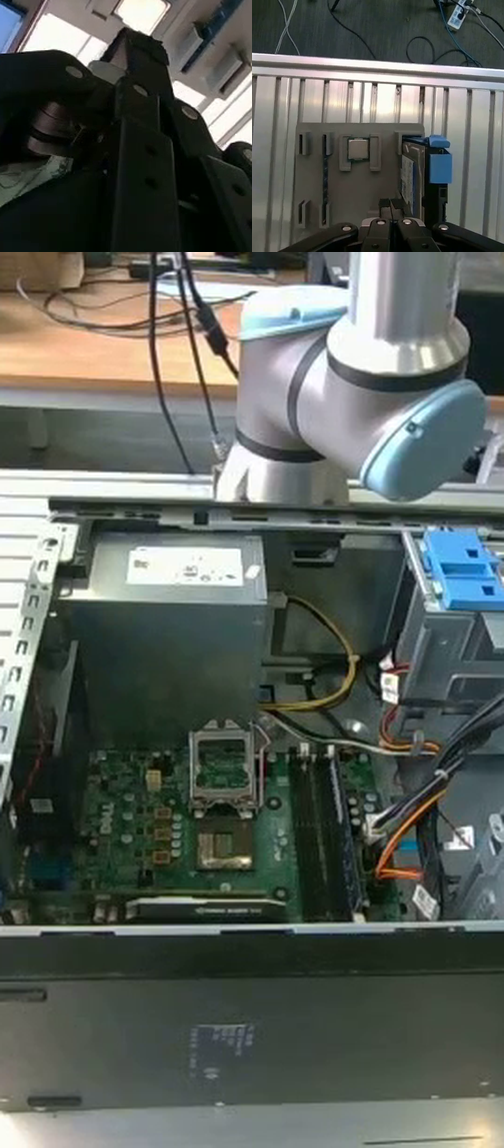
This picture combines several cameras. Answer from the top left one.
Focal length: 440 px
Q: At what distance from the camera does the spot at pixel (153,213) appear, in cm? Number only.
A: 7.9
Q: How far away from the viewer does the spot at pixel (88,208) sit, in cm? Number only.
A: 8.2
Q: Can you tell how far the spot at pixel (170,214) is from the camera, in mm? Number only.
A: 81
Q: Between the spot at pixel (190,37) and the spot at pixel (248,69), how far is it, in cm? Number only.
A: 5.0
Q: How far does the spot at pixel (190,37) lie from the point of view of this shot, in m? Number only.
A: 0.330
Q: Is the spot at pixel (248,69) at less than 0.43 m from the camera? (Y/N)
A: Y.
